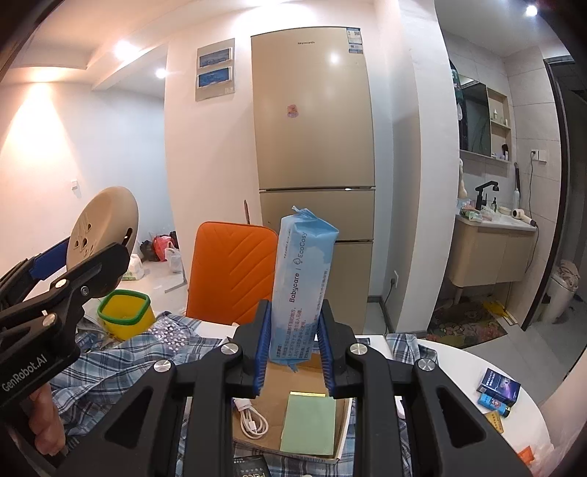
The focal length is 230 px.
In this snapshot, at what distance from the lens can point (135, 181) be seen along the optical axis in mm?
2417

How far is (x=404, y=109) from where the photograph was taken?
38.44 inches

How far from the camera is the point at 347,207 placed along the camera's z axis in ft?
3.15

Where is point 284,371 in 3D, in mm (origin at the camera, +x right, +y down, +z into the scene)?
(-15, 220, 359)

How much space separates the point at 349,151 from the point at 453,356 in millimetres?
831

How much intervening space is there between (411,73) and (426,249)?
0.94m

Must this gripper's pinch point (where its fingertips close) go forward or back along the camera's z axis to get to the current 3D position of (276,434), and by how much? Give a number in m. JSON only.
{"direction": "forward", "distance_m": 0.113}

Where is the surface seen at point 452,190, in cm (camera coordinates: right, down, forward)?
(81.0, -28.7, 91.3)

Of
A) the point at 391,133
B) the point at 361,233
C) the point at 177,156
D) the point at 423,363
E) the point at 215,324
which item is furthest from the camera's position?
the point at 177,156

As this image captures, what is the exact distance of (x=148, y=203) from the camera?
271.8 cm

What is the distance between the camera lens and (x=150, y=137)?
2.50m

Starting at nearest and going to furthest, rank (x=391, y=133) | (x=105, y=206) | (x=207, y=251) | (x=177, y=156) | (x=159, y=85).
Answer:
(x=105, y=206), (x=207, y=251), (x=391, y=133), (x=177, y=156), (x=159, y=85)

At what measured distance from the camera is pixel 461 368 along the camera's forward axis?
302 millimetres

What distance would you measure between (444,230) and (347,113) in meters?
0.76

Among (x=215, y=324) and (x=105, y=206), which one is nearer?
(x=105, y=206)

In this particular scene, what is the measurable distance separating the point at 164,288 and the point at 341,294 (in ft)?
5.94

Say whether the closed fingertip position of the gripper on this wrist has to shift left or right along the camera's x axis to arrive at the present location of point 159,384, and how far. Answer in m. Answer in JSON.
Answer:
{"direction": "left", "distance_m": 0.042}

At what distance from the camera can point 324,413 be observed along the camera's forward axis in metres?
0.25

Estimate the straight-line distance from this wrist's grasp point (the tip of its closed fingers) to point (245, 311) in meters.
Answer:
0.58

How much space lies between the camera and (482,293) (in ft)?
4.91

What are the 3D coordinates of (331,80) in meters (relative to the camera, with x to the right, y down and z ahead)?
(0.161, -0.712, 0.762)

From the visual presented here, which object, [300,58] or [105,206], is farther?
[300,58]

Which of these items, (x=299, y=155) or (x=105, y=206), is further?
(x=299, y=155)

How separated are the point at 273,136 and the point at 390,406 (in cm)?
99.6

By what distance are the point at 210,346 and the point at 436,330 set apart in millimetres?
1513

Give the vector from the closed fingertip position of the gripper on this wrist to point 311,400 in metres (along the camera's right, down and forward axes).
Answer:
(0.025, 0.185, 0.142)

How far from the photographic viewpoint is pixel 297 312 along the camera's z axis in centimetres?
9.7
